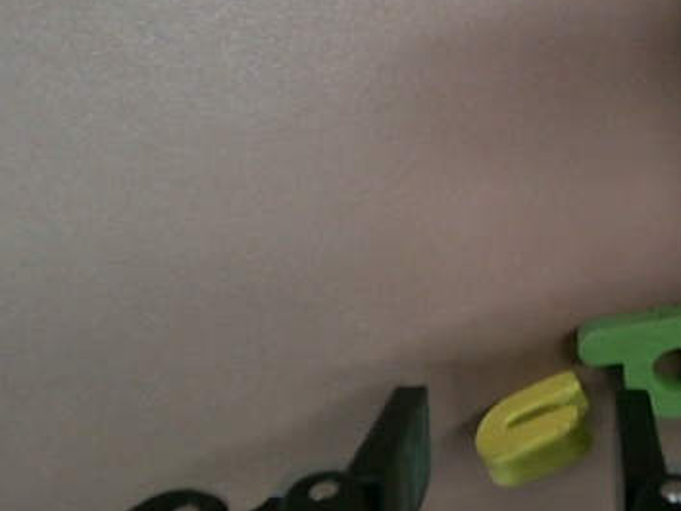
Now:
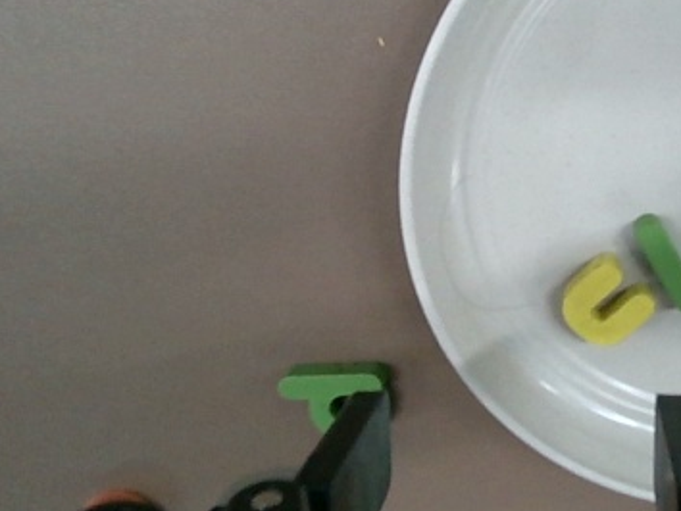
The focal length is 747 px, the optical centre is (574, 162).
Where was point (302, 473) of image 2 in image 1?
on the gripper
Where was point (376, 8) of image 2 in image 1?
out of view
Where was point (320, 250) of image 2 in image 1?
[618, 142]
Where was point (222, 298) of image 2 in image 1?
[484, 233]
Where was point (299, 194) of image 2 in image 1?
[585, 61]
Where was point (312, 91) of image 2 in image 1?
out of view
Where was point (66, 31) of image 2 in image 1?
out of view
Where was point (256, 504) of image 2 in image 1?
on the gripper
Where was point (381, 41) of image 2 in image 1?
out of view
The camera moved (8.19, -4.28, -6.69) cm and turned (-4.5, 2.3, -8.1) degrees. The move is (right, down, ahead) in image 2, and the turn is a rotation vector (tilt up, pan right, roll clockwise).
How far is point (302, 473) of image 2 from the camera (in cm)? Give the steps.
Match in image 1: it moves with the camera, so can't triangulate
Depth ≈ 12.4 cm
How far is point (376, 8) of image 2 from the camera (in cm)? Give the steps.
Match in image 1: out of view, so can't triangulate
Depth ≈ 20.7 cm
